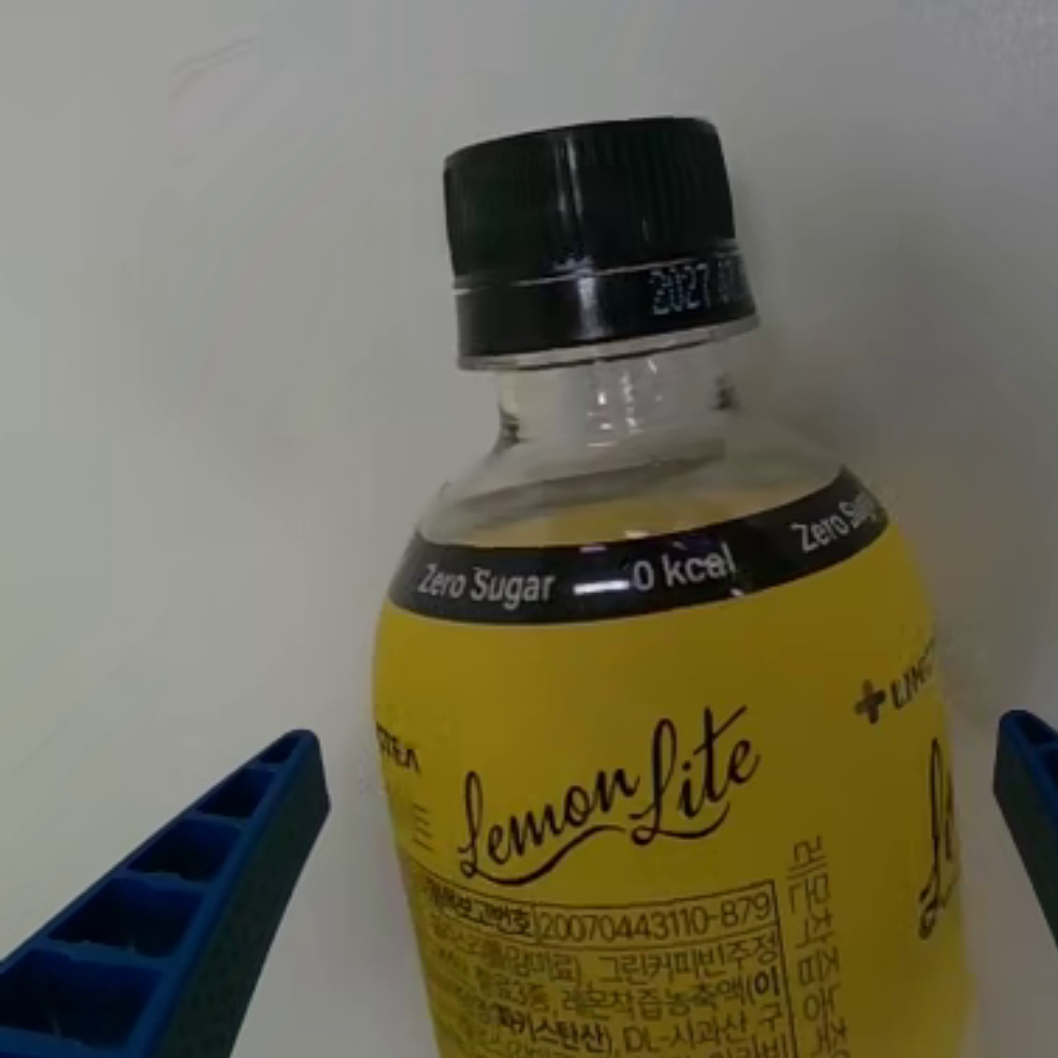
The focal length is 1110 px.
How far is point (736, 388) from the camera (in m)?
0.150
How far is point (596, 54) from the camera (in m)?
0.145
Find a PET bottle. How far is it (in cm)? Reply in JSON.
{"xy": [677, 888], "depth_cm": 9.6}
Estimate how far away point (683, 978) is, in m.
0.097
